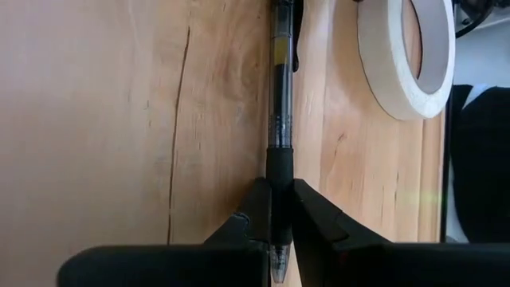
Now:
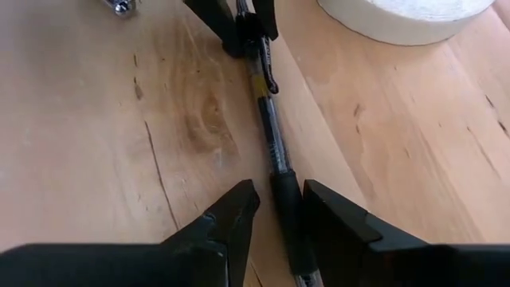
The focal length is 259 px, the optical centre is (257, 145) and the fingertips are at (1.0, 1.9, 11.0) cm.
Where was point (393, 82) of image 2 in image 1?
[367, 130]
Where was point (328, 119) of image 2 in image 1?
[324, 133]
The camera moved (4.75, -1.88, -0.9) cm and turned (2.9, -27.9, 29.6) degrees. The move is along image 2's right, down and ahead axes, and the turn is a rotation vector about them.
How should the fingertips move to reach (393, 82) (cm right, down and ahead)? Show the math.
In image 1: (367, 130)
Lens distortion: small
With the camera's turn undone = (367, 130) rotated by (-2.9, 27.9, -29.6) degrees = (532, 24)
Parallax in x = 532 - 393 = 139 px
Pixels from centre = 532 - 257 = 275 px
Depth = (focal length * move right - pixels from centre * move ahead) / parallax = (259 * 4.75 - 275 * (-0.9)) / 139 = (1230.25 - (-247.5)) / 139 = 1477.75 / 139 = 10.6 cm
Right of the camera = (x - centre x) * depth / focal length = (393 - 257) * 10.6 / 259 = 5.6 cm
Down from the camera = (y - centre y) * depth / focal length = (82 - 145) * 10.6 / 259 = -2.6 cm
From the fingertips = (right, down, depth) - fingertips = (5.6, -2.6, 10.6) - (1.0, 1.9, 11.0) = (4.6, -4.5, -0.4) cm
Would closing now pinch that exact spot? no
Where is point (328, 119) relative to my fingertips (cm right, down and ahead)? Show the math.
In image 1: (324, 133)
Lens distortion: small
With the camera's turn undone = (324, 133) rotated by (-2.9, 27.9, -29.6) degrees = (467, 65)
Parallax in x = 467 - 328 = 139 px
Pixels from centre = 467 - 257 = 210 px
Depth = (focal length * move right - pixels from centre * move ahead) / parallax = (259 * 4.75 - 210 * (-0.9)) / 139 = (1230.25 - (-189)) / 139 = 1419.25 / 139 = 10.2 cm
Right of the camera = (x - centre x) * depth / focal length = (328 - 257) * 10.2 / 259 = 2.8 cm
Down from the camera = (y - centre y) * depth / focal length = (119 - 145) * 10.2 / 259 = -1.0 cm
From the fingertips = (right, down, depth) - fingertips = (2.8, -1.0, 10.2) - (1.0, 1.9, 11.0) = (1.8, -2.9, -0.8) cm
Would closing now pinch that exact spot? no
